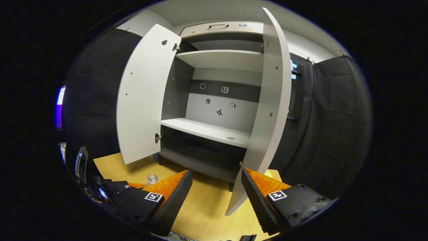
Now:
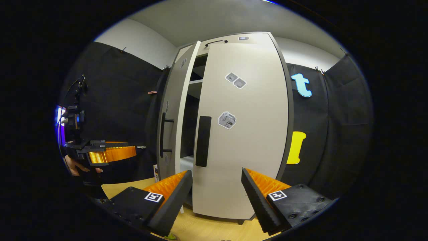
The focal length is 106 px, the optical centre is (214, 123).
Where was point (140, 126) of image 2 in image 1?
hidden
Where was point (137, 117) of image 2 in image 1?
hidden
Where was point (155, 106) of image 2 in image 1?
hidden
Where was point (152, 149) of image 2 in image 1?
hidden
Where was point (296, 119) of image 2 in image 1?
hidden
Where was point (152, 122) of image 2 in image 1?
hidden
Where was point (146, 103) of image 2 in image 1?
hidden
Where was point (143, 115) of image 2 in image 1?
hidden
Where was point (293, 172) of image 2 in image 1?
hidden
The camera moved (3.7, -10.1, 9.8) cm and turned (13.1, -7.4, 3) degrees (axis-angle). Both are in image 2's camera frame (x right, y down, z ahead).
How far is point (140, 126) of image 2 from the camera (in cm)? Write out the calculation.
Same point in image 1: hidden, so can't triangulate
Depth ≈ 94.2 cm
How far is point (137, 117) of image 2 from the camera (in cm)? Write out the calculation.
Same point in image 1: hidden, so can't triangulate
Depth ≈ 92.0 cm
